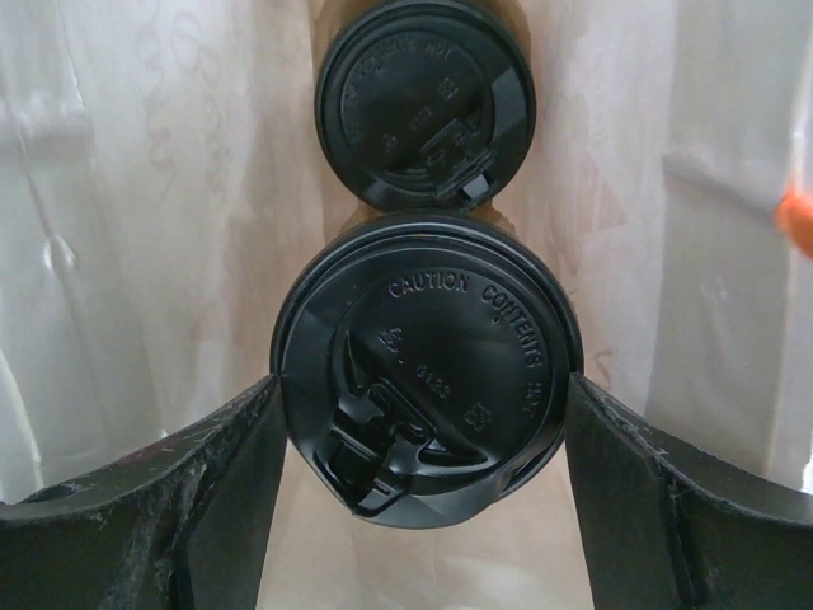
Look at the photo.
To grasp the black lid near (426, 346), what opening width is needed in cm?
8.1 centimeters
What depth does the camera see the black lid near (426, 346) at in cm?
14.3 centimeters
